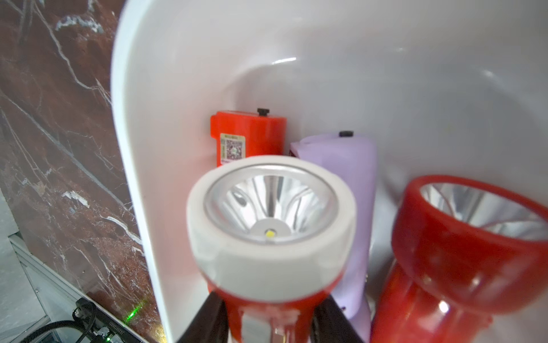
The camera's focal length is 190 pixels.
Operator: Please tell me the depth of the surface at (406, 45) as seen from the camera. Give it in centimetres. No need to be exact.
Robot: about 8 cm
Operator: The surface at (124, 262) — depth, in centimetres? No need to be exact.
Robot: about 26 cm
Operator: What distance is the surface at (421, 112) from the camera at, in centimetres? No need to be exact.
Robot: about 9 cm
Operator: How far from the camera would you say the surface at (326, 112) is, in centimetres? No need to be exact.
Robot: about 10 cm
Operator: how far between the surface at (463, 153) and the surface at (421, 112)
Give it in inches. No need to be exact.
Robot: about 1 in
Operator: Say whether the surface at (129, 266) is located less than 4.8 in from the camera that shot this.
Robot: no
